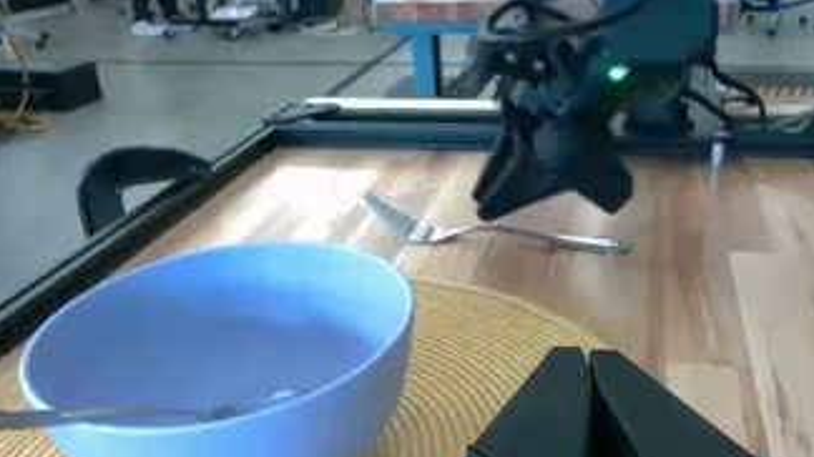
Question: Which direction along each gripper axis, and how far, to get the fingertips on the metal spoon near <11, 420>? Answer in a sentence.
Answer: It's 17.8 cm to the left, 8.5 cm down and 13.2 cm forward.

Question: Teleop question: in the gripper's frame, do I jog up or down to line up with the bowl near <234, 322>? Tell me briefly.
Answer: Go down.

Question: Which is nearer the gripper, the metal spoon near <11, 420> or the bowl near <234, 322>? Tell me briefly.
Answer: It would be the metal spoon.

